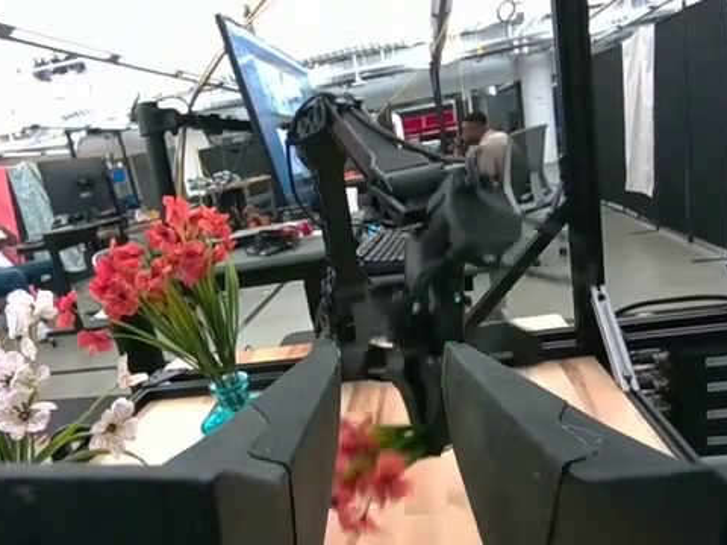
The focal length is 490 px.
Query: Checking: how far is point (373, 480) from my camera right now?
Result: 36.7 cm
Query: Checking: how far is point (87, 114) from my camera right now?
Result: 482.0 cm
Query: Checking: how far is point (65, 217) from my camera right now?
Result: 384.3 cm
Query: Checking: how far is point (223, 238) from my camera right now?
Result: 54.8 cm
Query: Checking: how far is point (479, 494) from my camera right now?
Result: 8.5 cm
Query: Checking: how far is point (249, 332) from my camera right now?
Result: 345.5 cm
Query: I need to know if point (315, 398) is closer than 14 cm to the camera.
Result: yes
